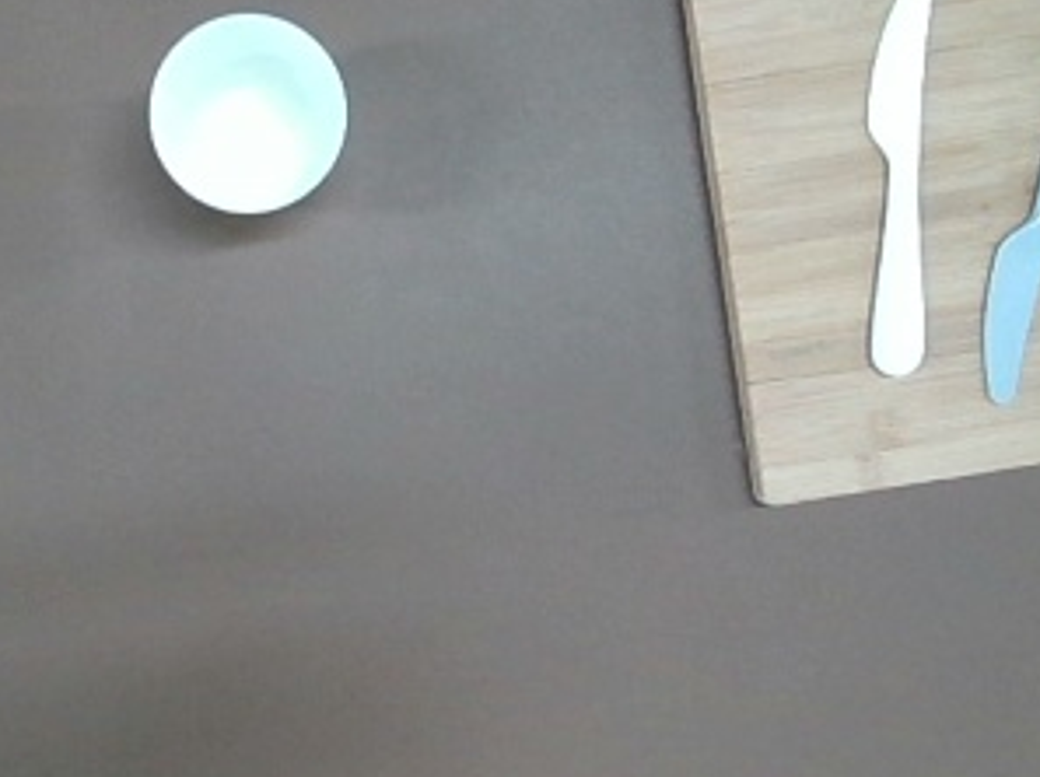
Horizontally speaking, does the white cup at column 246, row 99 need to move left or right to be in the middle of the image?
Right.

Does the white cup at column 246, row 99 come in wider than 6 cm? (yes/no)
Yes.

